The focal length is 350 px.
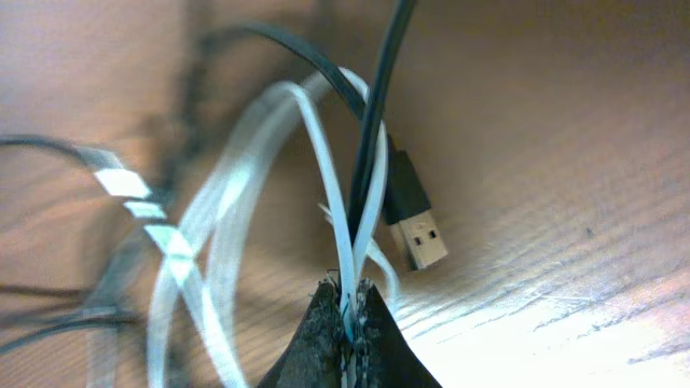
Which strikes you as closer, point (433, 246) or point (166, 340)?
point (433, 246)

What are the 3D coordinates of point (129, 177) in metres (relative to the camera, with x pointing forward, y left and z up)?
(0.185, 0.113, 0.008)

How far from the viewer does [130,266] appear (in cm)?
18.2

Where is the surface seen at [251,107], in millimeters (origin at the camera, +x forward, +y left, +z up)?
(167, 43, 41)

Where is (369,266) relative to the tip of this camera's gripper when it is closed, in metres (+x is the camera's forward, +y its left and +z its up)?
(0.052, -0.012, 0.004)

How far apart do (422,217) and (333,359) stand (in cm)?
8.8

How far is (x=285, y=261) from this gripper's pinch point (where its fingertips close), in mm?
68

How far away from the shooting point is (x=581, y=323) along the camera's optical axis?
125 mm

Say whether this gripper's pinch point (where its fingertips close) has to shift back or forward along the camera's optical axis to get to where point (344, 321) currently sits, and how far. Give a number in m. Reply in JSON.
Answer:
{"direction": "back", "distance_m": 0.021}

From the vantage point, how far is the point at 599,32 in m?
0.128

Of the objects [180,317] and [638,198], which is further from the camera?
[180,317]

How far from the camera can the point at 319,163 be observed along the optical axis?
0.505 feet

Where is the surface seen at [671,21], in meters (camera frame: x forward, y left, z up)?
(0.122, -0.115, 0.060)

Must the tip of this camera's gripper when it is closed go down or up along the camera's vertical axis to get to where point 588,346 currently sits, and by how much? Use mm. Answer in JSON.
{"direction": "down", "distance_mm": 21}

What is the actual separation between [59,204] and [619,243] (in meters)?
0.271

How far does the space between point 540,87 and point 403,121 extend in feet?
0.174

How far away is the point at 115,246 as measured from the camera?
185 millimetres

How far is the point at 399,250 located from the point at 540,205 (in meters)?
0.056

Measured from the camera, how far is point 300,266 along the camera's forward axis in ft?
0.512

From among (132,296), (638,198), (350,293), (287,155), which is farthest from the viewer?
(132,296)

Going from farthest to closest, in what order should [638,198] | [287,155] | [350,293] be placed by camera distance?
[287,155] → [638,198] → [350,293]

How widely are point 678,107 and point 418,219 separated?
9.7 cm

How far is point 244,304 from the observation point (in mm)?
163

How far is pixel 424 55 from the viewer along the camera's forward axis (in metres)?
0.145

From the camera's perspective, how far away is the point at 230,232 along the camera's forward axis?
0.546 feet

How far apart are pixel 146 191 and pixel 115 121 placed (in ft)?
0.147

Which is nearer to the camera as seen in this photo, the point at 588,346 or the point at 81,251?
the point at 588,346
